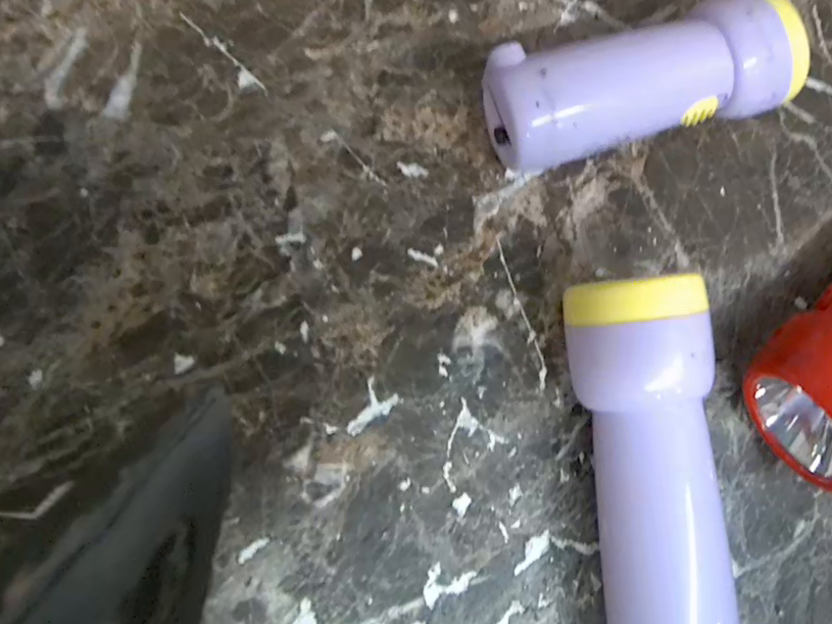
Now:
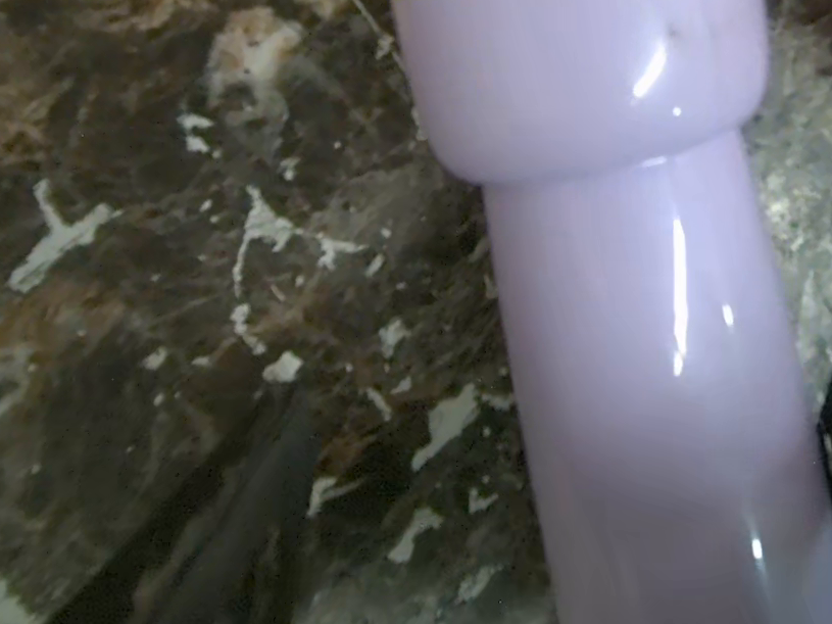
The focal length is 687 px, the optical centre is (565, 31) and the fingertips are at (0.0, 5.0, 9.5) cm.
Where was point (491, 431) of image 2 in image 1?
[553, 559]
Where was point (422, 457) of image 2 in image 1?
[519, 568]
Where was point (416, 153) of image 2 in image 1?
[538, 395]
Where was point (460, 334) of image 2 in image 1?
[546, 500]
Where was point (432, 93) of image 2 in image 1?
[581, 369]
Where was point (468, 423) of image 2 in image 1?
[543, 552]
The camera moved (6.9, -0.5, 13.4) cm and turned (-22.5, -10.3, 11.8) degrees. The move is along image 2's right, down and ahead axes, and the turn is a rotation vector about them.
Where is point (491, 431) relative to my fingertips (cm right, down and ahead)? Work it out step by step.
Match in image 1: (553, 559)
Lens distortion: small
Without the rotation = (553, 559) rotated by (22.5, 10.3, -11.8) degrees = (736, 205)
Parallax in x = 736 − 491 = 245 px
Pixels from centre = 736 − 565 = 171 px
Depth = (focal length × move right − pixels from centre × move ahead) ÷ parallax = (687 × 6.9 − 171 × 13.4) ÷ 245 = (4740.3 − 2291.4) ÷ 245 = 2448.9 ÷ 245 = 10.0 cm
Right of the camera ≈ -1.1 cm
Down from the camera ≈ 5.5 cm
Offset = (right, down, depth) − fingertips = (-1.1, 5.5, 10.0) − (0.0, 5.0, 9.5) = (-1.1, 0.5, 0.5) cm
Between the fingers? yes
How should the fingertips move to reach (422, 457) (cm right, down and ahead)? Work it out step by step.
Match in image 1: (519, 568)
Lens distortion: small
Without the rotation = (519, 568) rotated by (22.5, 10.3, -11.8) degrees = (708, 214)
Parallax in x = 708 − 422 = 286 px
Pixels from centre = 708 − 565 = 143 px
Depth = (focal length × move right − pixels from centre × move ahead) ÷ parallax = (687 × 6.9 − 143 × 13.4) ÷ 286 = (4740.3 − 1916.2) ÷ 286 = 2824.1 ÷ 286 = 9.9 cm
Right of the camera ≈ -2.1 cm
Down from the camera ≈ 5.7 cm
Offset = (right, down, depth) − fingertips = (-2.1, 5.7, 9.9) − (0.0, 5.0, 9.5) = (-2.1, 0.7, 0.4) cm
Between the fingers? maybe
